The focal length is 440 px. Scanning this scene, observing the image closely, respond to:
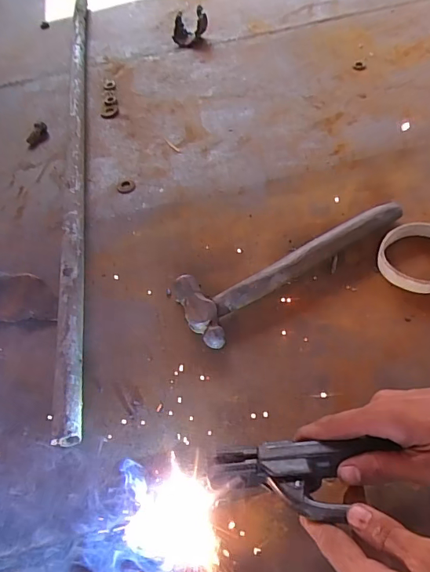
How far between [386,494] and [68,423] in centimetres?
27.9

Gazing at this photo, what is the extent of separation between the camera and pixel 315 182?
58.6cm

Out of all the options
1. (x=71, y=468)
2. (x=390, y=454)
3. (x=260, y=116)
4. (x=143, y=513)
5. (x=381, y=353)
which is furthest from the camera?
(x=260, y=116)

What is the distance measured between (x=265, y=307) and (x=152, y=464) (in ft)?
0.645

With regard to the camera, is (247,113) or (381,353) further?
(247,113)

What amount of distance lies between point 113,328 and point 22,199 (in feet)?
0.874

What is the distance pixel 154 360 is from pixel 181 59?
1.953 ft

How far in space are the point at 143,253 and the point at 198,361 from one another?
0.165 meters

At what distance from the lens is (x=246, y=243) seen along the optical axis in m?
0.542

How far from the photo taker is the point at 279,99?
70.1 cm

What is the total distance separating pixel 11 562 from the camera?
0.353 metres

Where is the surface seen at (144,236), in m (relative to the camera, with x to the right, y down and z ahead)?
(-0.089, -0.063, 0.554)

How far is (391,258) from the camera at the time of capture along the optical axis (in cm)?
51.4

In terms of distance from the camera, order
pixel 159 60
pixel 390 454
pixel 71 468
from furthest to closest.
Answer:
pixel 159 60, pixel 71 468, pixel 390 454

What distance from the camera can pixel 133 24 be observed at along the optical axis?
2.953 feet

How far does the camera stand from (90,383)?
45.3 centimetres

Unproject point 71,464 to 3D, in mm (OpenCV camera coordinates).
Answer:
(-130, 162, 396)

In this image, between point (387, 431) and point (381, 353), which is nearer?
point (387, 431)

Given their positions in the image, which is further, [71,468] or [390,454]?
[71,468]

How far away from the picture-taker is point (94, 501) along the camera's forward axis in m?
0.373

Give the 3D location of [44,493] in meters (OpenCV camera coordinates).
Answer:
(-0.150, 0.182, 0.384)

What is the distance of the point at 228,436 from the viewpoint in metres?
0.397

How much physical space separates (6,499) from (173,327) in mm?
219
